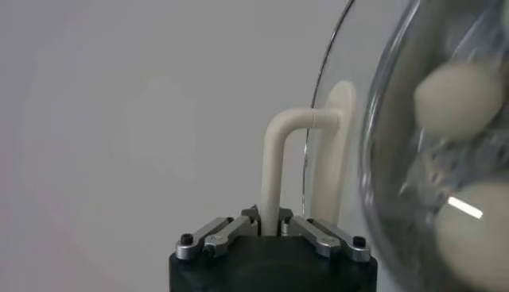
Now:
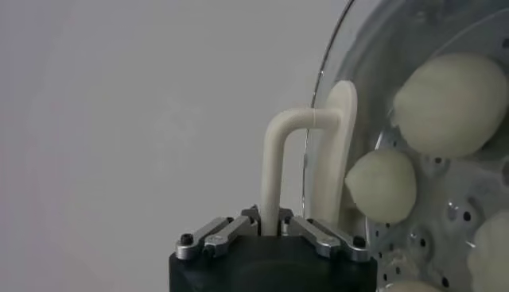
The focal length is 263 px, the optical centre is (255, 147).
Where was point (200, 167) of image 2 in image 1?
[235, 107]
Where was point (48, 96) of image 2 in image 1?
[90, 14]
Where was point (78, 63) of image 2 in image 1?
out of view
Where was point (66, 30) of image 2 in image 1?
out of view
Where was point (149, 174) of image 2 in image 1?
[183, 108]
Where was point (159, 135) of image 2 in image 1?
[198, 69]
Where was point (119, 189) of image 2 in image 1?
[152, 120]
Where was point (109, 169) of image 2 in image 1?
[144, 99]
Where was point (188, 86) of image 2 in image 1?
[234, 19]
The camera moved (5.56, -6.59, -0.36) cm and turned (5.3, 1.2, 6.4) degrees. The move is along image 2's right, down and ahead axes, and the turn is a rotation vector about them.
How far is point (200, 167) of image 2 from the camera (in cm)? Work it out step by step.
In image 1: (235, 107)
Lens distortion: small
Without the rotation = (235, 107) rotated by (-5.3, -1.2, -6.4) degrees = (227, 134)
Disparity in y = 134 − 167 = -33 px
Pixels from centre = 134 − 147 = -13 px
Depth = (focal length × move down − pixels from centre × move ahead) ÷ disparity = (263 × (-6.59) − (-13) × (-0.36)) ÷ (-33) = (-1733.17 − 4.68) ÷ (-33) = -1737.85 ÷ (-33) = 52.7 cm
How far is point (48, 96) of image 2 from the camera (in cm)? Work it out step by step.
In image 1: (90, 14)
Lens distortion: small
Without the rotation = (90, 14) rotated by (-5.3, -1.2, -6.4) degrees = (76, 60)
Disparity in y = 60 − 96 = -36 px
Pixels from centre = 60 − 147 = -87 px
Depth = (focal length × move down − pixels from centre × move ahead) ÷ disparity = (263 × (-6.59) − (-87) × (-0.36)) ÷ (-36) = (-1733.17 − 31.32) ÷ (-36) = -1764.49 ÷ (-36) = 49.0 cm
